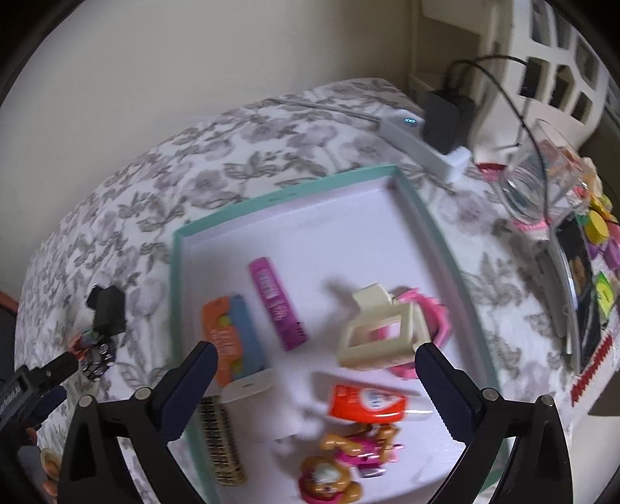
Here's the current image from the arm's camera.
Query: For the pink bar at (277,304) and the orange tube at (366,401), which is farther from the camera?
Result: pink bar
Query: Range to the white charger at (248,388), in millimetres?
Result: 133
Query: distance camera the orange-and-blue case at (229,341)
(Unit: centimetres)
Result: 16
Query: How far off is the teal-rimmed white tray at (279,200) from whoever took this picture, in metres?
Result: 0.21
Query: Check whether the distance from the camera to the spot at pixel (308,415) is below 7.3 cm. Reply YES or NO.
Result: NO
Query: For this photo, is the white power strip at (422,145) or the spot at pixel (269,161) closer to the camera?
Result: white power strip at (422,145)
